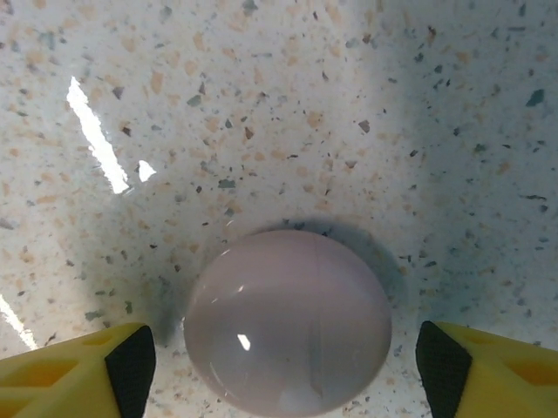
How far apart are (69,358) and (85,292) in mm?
25

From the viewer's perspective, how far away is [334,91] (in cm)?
7.6

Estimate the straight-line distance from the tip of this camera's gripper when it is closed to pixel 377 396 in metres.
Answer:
0.041

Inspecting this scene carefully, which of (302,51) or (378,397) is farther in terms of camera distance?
(378,397)

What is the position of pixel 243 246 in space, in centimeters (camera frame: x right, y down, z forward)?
(-0.8, 0.8, 7.9)

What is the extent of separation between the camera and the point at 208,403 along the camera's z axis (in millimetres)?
106

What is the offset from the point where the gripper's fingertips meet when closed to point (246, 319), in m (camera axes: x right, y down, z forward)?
(-0.009, -0.011, -0.018)

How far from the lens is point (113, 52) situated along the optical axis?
0.072 meters

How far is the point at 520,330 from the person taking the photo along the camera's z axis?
100 mm

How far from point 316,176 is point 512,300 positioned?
6.8 cm

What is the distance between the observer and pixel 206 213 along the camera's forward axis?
85mm

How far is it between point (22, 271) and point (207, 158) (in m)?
0.059

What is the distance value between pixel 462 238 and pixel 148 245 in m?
0.082

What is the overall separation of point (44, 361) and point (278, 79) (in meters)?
0.077

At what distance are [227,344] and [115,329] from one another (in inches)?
1.17

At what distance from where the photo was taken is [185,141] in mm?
79

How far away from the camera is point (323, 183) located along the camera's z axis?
8.3 centimetres

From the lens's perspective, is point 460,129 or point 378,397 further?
point 378,397

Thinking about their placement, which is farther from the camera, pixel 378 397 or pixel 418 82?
pixel 378 397

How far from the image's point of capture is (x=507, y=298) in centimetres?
9.6

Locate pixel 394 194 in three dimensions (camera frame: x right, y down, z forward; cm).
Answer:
(2.8, -0.4, 8.5)

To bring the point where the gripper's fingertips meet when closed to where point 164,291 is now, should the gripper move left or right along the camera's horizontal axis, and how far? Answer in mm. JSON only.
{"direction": "left", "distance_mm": 33}

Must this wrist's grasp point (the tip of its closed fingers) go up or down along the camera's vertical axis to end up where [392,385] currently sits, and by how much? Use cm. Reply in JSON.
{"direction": "down", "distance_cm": 2.0}

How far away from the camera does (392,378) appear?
10.5 centimetres

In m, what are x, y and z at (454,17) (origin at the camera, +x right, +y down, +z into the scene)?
(0.037, -0.041, 0.072)
